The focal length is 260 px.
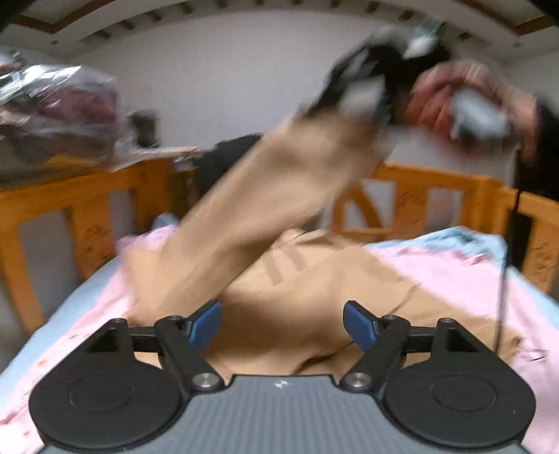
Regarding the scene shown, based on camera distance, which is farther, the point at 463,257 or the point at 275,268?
the point at 463,257

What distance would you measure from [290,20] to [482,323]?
2.759 metres

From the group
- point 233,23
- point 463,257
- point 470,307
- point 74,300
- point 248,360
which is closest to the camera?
point 248,360

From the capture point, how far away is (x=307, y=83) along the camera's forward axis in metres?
2.041

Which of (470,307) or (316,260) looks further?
(316,260)

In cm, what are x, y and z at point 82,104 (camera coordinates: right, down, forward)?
(-33.8, -22.9, 28.6)

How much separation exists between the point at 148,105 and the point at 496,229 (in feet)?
9.339

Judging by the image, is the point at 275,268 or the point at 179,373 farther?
the point at 275,268

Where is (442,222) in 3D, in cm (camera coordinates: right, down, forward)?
(54.9, -6.6, 78.2)

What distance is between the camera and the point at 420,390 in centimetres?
5.0

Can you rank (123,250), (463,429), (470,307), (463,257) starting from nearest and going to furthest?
(463,429)
(470,307)
(123,250)
(463,257)

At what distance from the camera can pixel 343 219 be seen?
0.726 m

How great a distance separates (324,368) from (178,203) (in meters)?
0.828

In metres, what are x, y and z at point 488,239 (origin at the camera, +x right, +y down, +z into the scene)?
(0.620, -0.009, 0.606)

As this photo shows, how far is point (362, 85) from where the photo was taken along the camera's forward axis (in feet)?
0.676

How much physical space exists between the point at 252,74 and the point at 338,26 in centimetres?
100.4

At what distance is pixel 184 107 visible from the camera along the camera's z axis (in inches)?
82.70

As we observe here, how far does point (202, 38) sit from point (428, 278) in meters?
2.758

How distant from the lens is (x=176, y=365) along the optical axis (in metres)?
0.065

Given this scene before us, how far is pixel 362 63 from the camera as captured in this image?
0.648 ft

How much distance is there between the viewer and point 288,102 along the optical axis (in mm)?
2099

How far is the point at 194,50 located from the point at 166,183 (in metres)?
2.185

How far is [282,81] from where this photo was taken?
2038 mm
